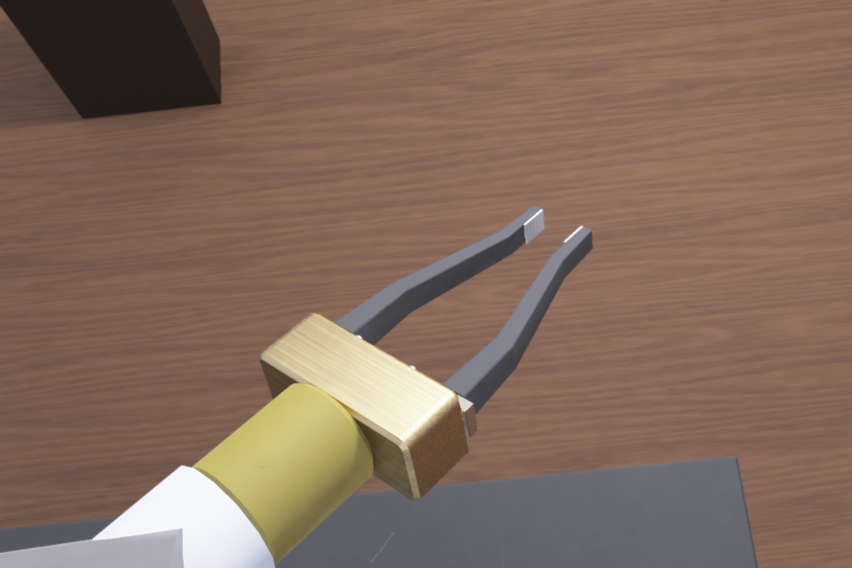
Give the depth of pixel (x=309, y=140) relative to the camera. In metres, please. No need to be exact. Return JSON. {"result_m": 1.8}
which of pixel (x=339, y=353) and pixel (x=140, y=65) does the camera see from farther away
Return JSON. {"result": "pixel (x=140, y=65)"}
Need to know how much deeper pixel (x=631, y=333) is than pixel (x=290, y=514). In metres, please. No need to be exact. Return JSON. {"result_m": 1.2}
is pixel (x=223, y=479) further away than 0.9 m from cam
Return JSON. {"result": false}
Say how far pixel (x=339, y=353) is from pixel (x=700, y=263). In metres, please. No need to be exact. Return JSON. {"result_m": 1.3}
